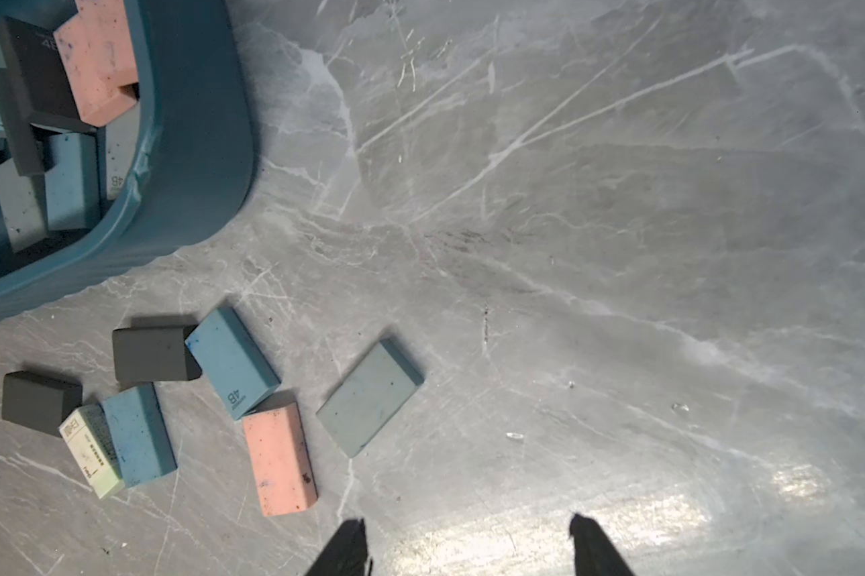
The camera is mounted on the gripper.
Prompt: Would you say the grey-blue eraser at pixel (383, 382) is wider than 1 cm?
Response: Yes

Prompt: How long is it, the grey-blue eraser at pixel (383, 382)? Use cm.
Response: 4.7

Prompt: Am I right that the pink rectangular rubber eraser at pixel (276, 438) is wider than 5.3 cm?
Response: No

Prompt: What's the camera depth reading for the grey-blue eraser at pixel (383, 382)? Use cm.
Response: 19.1

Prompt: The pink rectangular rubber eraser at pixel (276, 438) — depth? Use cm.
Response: 20.5

